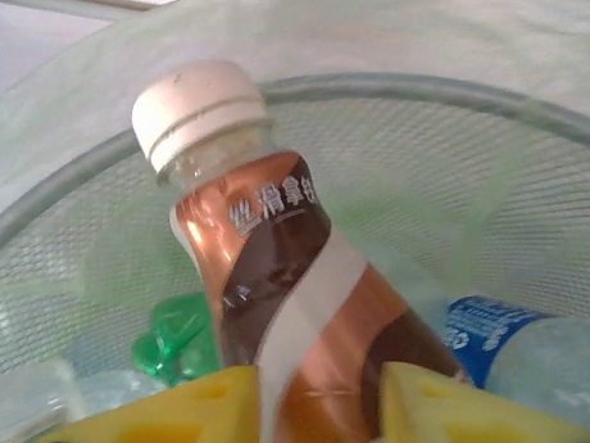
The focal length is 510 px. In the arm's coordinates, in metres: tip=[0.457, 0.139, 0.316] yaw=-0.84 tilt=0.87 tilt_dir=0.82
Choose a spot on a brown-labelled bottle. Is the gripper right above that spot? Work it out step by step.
Brown-labelled bottle: pixel (293, 288)
Going straight down, the gripper lands at: (324, 391)
Offset right in the image ≈ -0.007 m
Offset up in the image ≈ 0.019 m
Image right, in the arm's axes = (cos(yaw), sin(yaw)) = (cos(-0.84), sin(-0.84)) = (0.667, -0.745)
Image up, in the arm's axes = (-sin(yaw), cos(yaw)) = (0.745, 0.667)
Move = offset right · image right + offset up · image up = -0.007 · (0.667, -0.745) + 0.019 · (0.745, 0.667) = (0.009, 0.018) m
Goal = tip + move = (0.457, 0.139) + (0.009, 0.018) = (0.466, 0.157) m
Length of the move = √(0.009² + 0.018²) = 0.02012 m
Lined up (within 0.02 m)? 0.02012 ≥ 0.02, so no
